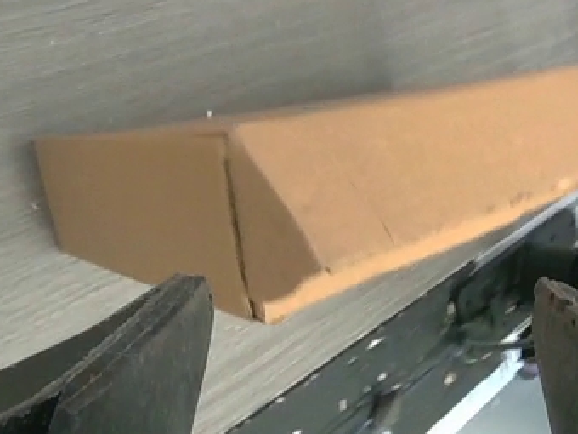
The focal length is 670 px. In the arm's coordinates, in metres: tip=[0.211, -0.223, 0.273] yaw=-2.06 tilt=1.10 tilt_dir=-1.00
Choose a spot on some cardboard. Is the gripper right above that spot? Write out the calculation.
Cardboard: at (288, 203)
Going straight down, the gripper lands at: (18, 245)
Offset right in the image: about 0.021 m
Offset up in the image: about 0.019 m
Image right, in the arm's axes = (cos(yaw), sin(yaw)) = (cos(-2.06), sin(-2.06)) = (-0.470, -0.883)
Image up, in the arm's axes = (-sin(yaw), cos(yaw)) = (0.883, -0.470)
Move = offset right * image right + offset up * image up = 0.021 * (-0.470, -0.883) + 0.019 * (0.883, -0.470) = (0.007, -0.027) m
Goal = tip + move = (0.211, -0.223) + (0.007, -0.027) = (0.218, -0.250) m
Distance to move = sqrt(0.007^2 + (-0.027)^2) = 0.028 m
Lined up (within 0.02 m)? 0.028 >= 0.02, so no
